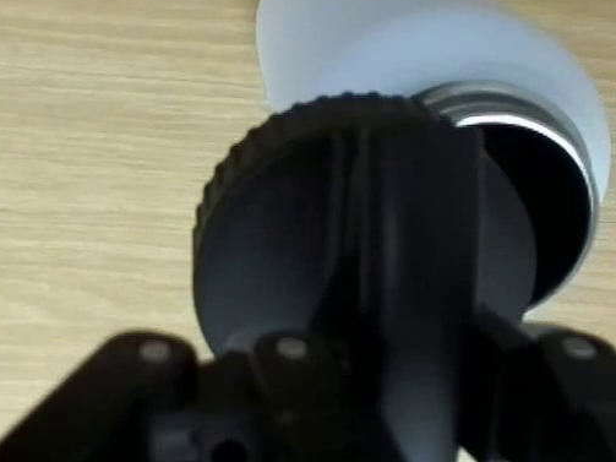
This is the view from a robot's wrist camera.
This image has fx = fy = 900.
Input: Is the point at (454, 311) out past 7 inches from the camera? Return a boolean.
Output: False
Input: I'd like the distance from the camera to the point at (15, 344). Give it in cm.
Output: Depth: 49 centimetres.
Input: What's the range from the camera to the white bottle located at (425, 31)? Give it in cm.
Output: About 23 centimetres from the camera.
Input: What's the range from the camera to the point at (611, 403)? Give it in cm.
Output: About 12 centimetres from the camera.
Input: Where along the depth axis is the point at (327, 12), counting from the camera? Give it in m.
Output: Maybe 0.28 metres.
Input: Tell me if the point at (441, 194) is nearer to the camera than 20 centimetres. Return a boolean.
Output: True
